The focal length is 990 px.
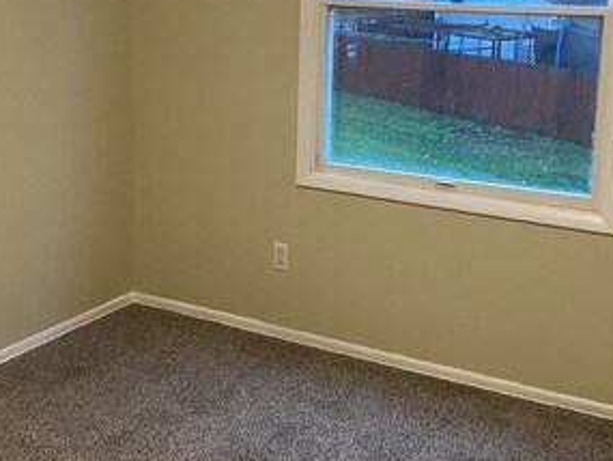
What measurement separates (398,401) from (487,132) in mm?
997

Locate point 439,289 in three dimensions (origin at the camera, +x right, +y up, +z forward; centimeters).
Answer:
(49, -21, 368)

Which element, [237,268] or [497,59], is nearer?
[497,59]

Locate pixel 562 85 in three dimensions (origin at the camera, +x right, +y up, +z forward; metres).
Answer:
(0.86, 0.49, 3.35)

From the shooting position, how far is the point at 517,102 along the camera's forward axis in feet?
11.3

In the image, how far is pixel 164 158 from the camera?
416 centimetres

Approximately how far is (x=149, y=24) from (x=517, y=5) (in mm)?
1535

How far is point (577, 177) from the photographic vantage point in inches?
134

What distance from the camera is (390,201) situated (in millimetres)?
3702

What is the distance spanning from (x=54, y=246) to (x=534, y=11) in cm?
203

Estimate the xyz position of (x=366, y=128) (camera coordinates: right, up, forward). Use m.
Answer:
(0.23, 0.39, 3.77)

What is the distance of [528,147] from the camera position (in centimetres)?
347

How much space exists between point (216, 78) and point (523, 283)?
1.43m

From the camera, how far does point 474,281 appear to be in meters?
3.60

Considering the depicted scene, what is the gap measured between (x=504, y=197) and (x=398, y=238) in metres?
0.43

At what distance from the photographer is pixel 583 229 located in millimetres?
3361

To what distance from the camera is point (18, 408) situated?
3.37 metres

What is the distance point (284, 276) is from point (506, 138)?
1.06 m

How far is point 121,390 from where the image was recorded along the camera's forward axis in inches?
139
